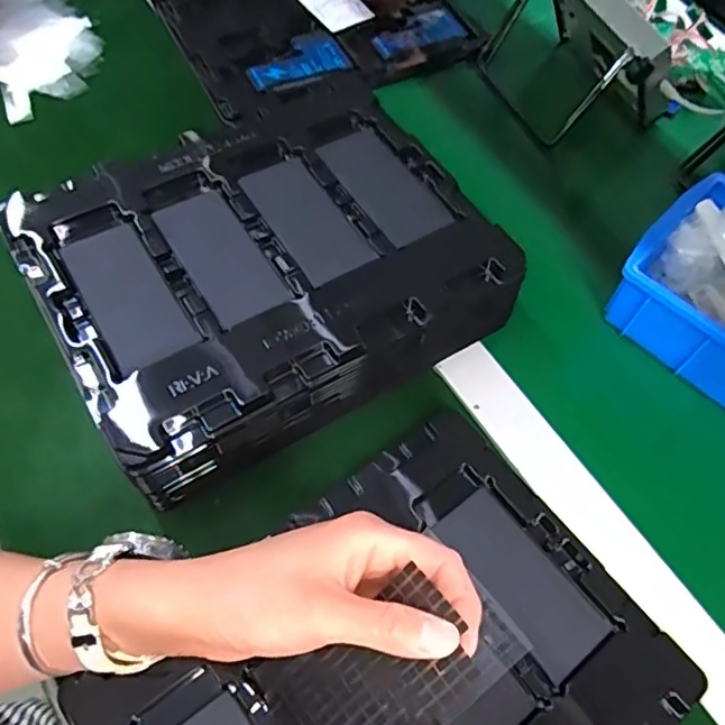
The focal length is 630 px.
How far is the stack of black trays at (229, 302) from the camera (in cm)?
43.5
